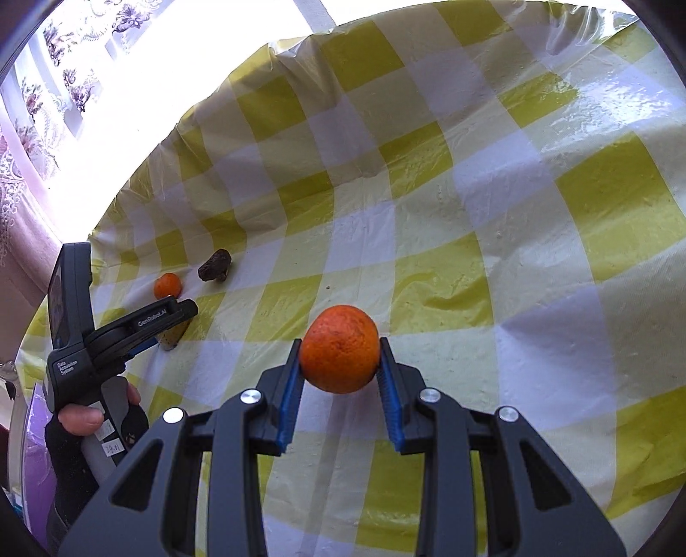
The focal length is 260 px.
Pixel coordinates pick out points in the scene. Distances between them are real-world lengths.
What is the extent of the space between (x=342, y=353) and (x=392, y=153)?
17.7cm

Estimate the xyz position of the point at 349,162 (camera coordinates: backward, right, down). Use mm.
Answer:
(-223, 7, -109)

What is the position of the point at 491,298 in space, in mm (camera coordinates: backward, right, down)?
(-119, 76, 8)

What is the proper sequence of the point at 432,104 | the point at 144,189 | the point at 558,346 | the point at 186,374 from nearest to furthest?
the point at 558,346 < the point at 432,104 < the point at 186,374 < the point at 144,189

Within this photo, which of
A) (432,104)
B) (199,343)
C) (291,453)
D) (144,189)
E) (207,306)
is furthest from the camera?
(144,189)

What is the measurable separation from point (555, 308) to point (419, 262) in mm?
86

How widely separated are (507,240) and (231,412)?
144mm

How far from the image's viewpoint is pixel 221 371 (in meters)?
0.179

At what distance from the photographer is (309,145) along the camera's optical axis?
22.6 cm

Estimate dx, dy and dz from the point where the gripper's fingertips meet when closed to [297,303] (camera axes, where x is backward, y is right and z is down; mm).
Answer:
(-60, -33, -21)

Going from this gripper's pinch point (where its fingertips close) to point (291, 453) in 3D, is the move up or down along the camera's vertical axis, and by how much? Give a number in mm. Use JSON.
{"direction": "down", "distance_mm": 54}

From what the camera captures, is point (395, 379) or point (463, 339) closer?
point (395, 379)

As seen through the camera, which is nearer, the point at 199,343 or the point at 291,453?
the point at 291,453

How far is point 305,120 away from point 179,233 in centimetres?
22.3

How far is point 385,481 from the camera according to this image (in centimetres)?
9.1

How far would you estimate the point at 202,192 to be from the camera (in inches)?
10.32

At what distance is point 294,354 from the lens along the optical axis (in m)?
0.107

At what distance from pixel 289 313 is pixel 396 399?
123 mm

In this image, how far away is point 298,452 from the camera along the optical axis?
11.6 cm

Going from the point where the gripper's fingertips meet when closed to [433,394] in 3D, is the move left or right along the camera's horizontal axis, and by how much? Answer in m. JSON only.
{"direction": "right", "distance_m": 0.028}

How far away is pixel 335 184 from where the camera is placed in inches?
9.31

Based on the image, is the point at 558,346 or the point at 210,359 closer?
the point at 558,346

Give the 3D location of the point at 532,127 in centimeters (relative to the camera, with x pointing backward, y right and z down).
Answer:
(-10.7, 11.4, -9.3)

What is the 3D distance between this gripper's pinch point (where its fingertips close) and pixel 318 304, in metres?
0.056

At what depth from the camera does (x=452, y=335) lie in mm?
123

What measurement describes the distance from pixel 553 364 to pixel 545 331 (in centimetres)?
1.6

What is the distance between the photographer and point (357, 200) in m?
0.220
